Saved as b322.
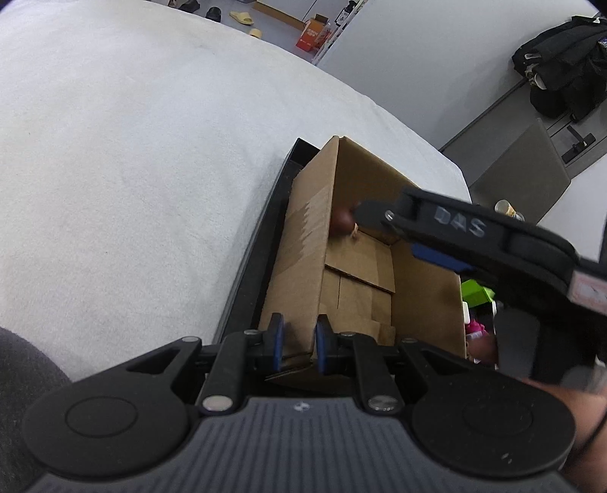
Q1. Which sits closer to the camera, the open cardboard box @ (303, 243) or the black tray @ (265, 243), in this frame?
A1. open cardboard box

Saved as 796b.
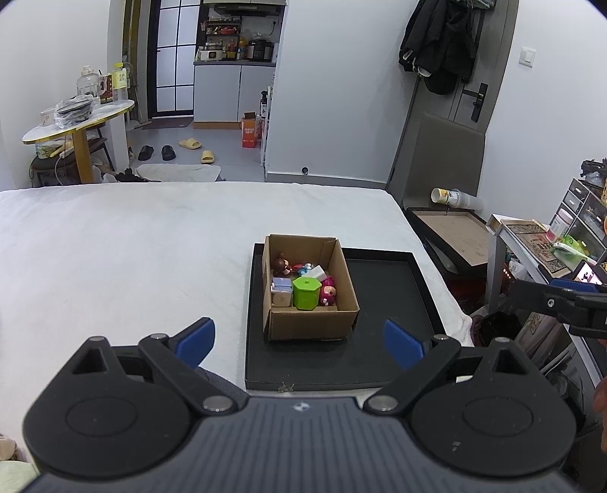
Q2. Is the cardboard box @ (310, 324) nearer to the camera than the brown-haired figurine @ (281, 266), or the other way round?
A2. cardboard box

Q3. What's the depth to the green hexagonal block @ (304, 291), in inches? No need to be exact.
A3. 20

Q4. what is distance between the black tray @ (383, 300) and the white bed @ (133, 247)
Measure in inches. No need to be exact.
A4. 24

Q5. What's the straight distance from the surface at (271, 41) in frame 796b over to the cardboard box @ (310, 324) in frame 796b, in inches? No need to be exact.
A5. 119

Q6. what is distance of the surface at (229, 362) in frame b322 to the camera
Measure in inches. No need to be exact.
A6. 3

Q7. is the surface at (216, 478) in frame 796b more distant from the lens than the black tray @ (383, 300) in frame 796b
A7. No.

